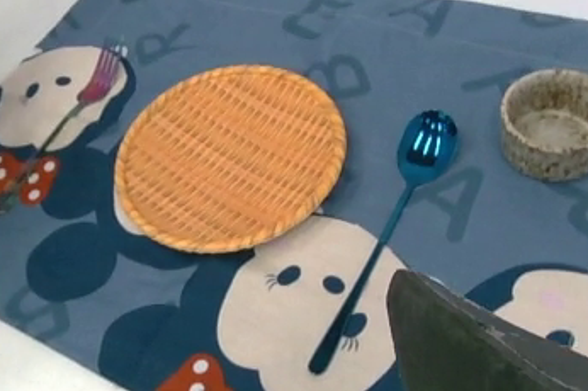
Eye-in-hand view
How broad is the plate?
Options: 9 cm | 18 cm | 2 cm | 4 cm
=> 18 cm
